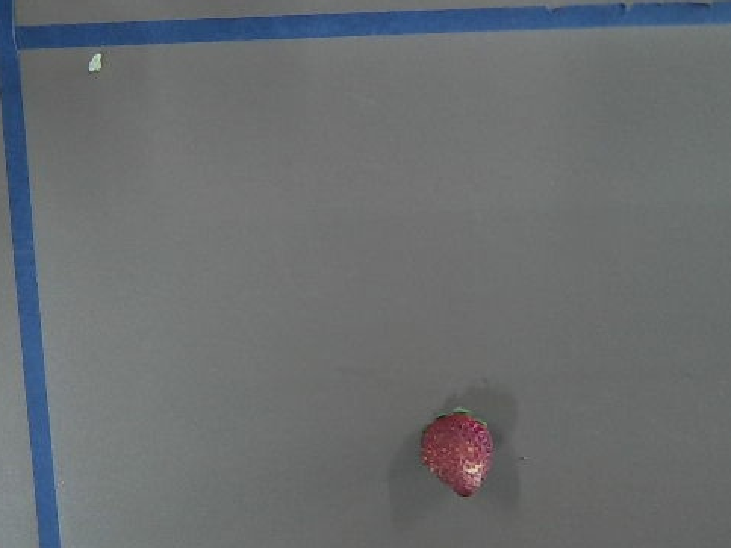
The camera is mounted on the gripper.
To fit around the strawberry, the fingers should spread 0.030 m.
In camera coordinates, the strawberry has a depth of 0.297 m.
